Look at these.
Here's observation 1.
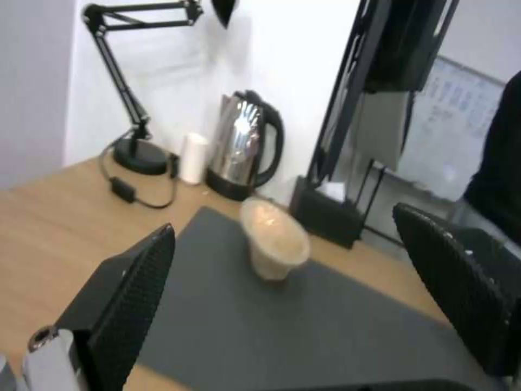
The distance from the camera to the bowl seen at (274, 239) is 58.6 centimetres.
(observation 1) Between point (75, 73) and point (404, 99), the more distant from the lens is point (404, 99).
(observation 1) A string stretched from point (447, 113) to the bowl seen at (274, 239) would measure 263.4 centimetres.
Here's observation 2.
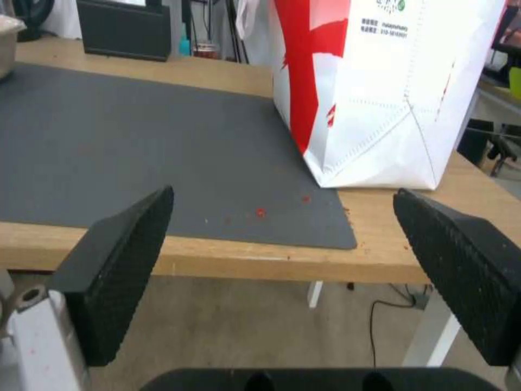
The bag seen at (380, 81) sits 29.3 centimetres from the camera.
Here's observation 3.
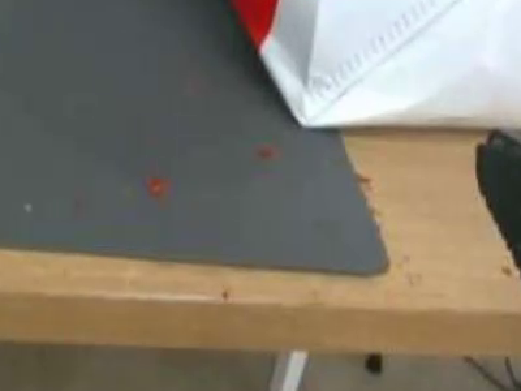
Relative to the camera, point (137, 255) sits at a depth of 23.8 centimetres.
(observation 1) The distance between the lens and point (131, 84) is 86.2 centimetres.
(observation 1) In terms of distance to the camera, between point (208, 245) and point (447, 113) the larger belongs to point (447, 113).
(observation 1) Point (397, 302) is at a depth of 62.9 centimetres.
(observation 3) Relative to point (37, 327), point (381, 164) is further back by 10.6 centimetres.
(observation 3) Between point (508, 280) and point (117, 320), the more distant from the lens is point (508, 280).
